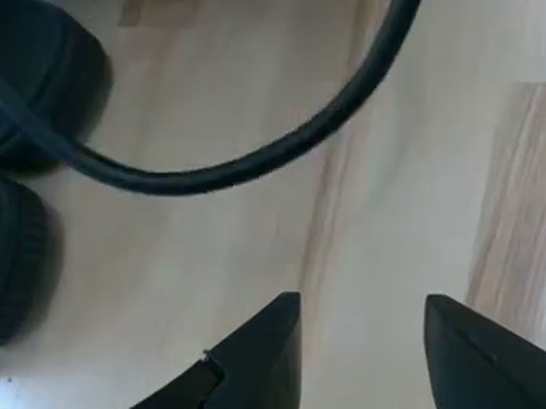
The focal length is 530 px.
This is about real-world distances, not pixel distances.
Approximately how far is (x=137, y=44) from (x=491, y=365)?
21.8 cm

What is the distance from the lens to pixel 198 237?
0.204 m

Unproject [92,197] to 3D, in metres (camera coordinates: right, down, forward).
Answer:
(-0.075, -0.003, 0.228)

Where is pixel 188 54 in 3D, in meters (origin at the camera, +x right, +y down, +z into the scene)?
(-0.036, -0.064, 0.232)

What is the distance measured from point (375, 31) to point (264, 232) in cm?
8.8

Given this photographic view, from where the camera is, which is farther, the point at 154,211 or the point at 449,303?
the point at 154,211

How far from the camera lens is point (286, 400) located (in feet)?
0.274

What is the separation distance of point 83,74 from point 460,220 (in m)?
0.164

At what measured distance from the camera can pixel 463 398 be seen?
8.0cm

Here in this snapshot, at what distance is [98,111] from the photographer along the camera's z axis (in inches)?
9.49

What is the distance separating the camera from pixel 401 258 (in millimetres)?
173

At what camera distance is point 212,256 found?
0.653 ft

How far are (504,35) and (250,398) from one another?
6.65 inches

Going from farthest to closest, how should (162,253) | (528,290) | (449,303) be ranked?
(162,253) → (528,290) → (449,303)

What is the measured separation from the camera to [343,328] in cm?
17.3

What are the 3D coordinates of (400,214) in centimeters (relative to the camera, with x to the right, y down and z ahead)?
(4.4, 0.3, 17.8)

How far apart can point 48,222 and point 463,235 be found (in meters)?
0.169

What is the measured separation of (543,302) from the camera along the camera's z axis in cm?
15.3

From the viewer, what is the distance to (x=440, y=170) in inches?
6.96

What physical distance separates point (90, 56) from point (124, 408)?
0.476ft

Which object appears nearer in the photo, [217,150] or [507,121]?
[507,121]

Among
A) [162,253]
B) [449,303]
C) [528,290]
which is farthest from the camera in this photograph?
[162,253]
